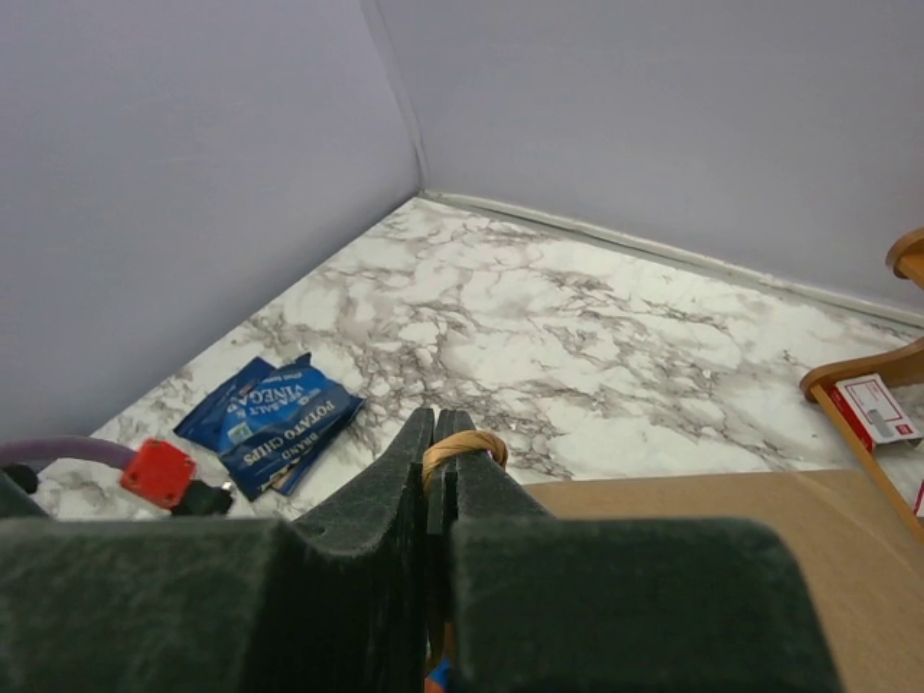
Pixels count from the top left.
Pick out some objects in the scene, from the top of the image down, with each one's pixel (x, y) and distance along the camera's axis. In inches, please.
- red and white box: [865, 402]; 19.1 in
- blue snack packet: [292, 413]; 23.4 in
- blue snack packet: [202, 426]; 25.9 in

